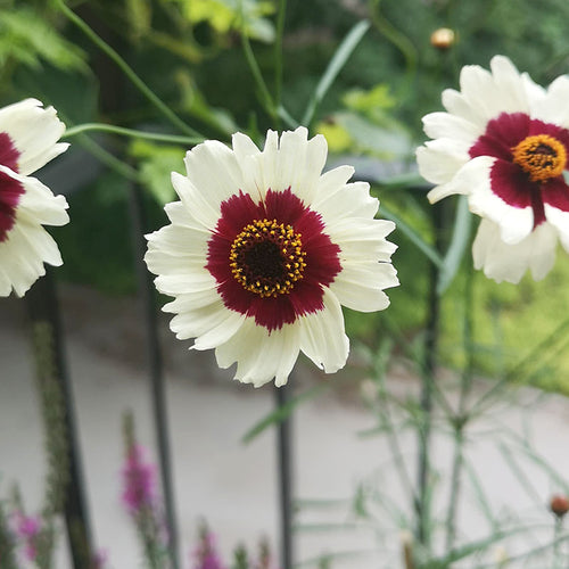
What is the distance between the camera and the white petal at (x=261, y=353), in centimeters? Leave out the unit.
22
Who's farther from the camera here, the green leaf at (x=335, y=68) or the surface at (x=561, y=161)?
green leaf at (x=335, y=68)
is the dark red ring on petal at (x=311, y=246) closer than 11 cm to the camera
nope
